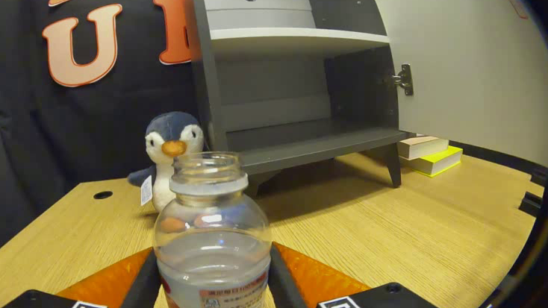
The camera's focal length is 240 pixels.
Where in the image can you see the grey cabinet?
=> x=290, y=42
Find the penguin plush and give the pixel.
=> x=172, y=150
How far does the point at x=129, y=232 sit from the point at x=339, y=227? No need to be exact.
=> approximately 37 cm
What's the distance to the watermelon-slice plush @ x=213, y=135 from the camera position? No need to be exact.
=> not found
What's the distance to the point at x=390, y=74 from the camera position? No need to be exact.
=> approximately 40 cm
